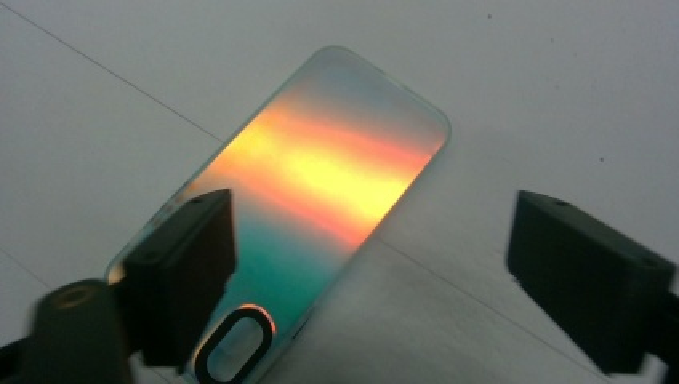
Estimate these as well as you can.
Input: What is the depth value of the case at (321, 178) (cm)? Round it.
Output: Looks like 16 cm.
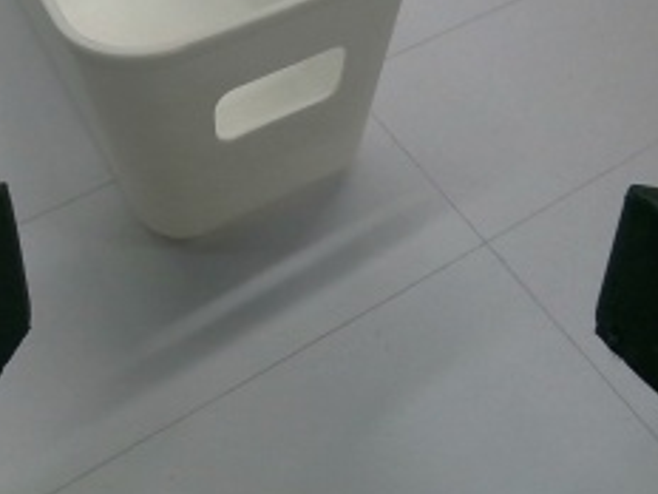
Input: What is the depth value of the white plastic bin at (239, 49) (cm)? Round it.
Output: Looks like 15 cm.
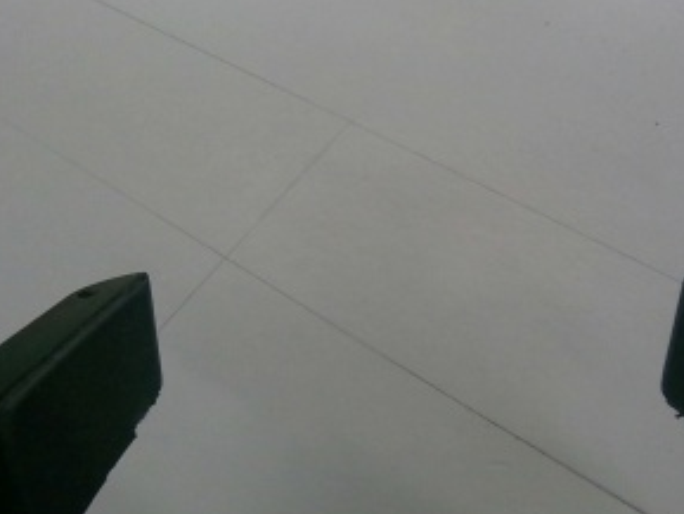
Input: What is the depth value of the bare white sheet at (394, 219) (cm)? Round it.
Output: Looks like 22 cm.
